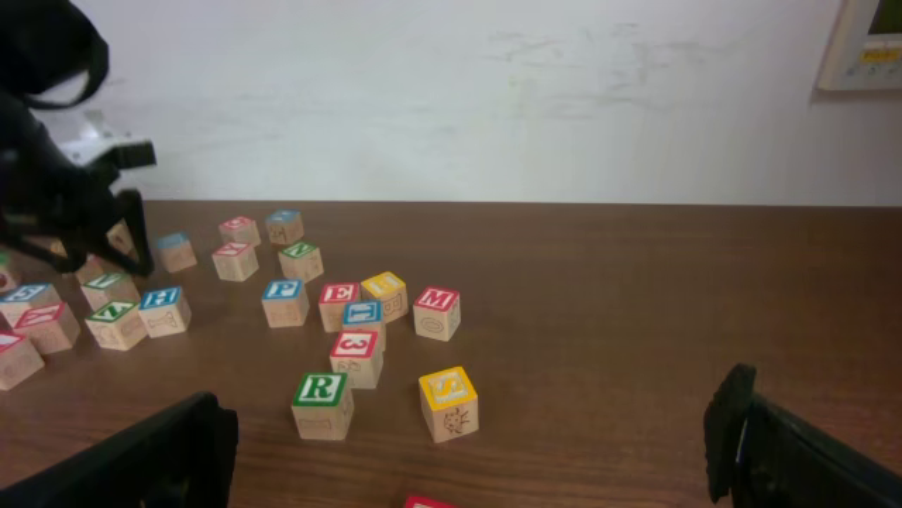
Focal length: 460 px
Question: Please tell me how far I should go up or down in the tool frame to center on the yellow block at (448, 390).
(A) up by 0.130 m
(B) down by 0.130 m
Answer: (B) down by 0.130 m

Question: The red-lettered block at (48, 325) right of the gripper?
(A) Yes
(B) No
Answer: (B) No

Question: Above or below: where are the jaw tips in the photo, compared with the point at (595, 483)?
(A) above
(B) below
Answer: (A) above

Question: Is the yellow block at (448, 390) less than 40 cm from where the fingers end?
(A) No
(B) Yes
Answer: (B) Yes

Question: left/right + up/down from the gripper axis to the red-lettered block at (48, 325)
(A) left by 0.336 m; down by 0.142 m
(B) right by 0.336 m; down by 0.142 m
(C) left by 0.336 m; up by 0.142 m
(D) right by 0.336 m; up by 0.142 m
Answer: (A) left by 0.336 m; down by 0.142 m

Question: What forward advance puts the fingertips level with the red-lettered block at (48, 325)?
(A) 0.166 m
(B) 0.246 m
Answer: (B) 0.246 m

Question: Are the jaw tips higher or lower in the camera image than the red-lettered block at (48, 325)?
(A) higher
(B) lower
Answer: (B) lower

